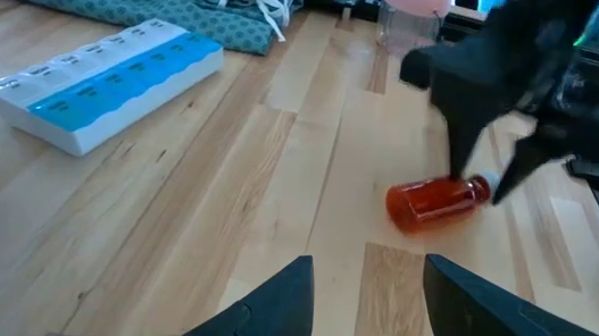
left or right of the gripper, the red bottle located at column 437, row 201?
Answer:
Right, judging by the image.
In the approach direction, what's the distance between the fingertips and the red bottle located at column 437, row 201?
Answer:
Still 18.6 centimetres.
